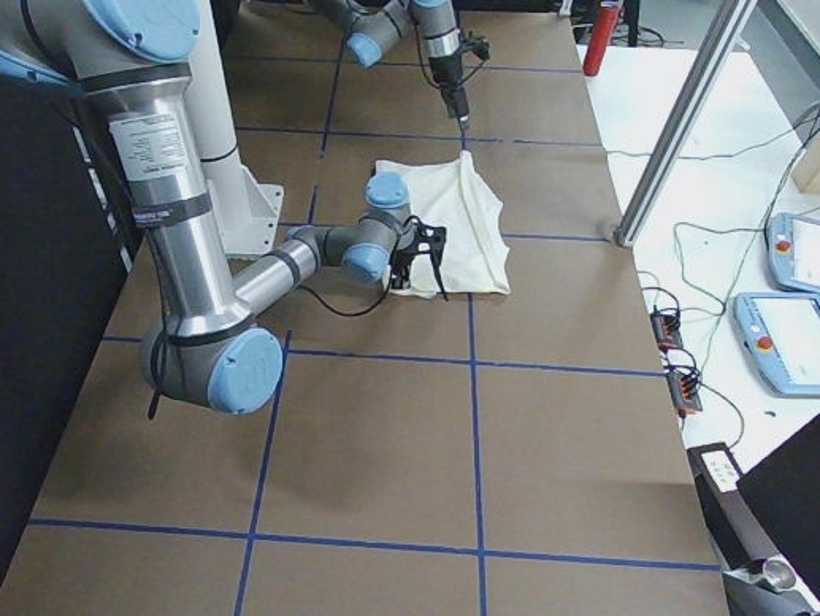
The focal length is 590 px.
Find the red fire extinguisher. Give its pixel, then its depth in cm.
(603, 26), 196.2 cm
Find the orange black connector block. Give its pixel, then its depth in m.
(666, 327), 1.375 m
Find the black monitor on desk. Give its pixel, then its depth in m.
(811, 494), 0.874 m
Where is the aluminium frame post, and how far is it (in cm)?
(662, 177), 126.0 cm
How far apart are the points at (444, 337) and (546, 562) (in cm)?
50.4
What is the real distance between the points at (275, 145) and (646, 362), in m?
1.139
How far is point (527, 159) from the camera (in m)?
1.637
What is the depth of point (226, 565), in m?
0.991
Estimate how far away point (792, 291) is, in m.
1.455
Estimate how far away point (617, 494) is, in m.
1.063
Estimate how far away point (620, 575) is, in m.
0.980
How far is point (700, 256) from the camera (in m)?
1.567
